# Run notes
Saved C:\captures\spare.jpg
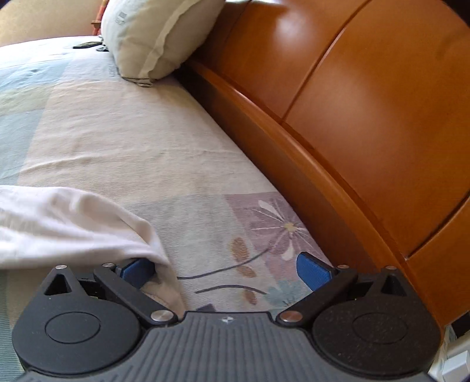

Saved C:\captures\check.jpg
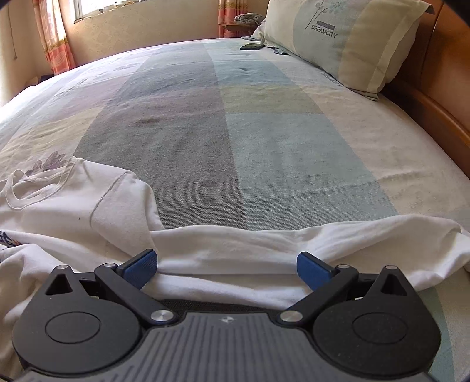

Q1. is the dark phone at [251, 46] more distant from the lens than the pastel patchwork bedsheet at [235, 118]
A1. yep

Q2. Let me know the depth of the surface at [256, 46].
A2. about 769 mm

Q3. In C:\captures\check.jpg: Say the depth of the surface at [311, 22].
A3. about 434 mm

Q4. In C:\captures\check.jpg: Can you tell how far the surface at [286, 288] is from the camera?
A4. about 123 mm

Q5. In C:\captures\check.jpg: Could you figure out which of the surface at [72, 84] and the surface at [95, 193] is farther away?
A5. the surface at [72, 84]

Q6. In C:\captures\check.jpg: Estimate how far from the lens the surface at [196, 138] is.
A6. about 274 mm

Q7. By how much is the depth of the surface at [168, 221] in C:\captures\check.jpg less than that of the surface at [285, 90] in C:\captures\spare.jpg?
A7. 101 mm

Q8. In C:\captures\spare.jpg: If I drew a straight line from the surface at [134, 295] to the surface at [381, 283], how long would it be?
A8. about 93 mm

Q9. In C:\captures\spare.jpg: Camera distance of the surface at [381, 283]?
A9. about 67 mm

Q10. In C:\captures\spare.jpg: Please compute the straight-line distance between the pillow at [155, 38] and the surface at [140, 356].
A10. about 501 mm

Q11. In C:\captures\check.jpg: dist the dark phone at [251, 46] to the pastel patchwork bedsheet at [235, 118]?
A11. about 724 mm

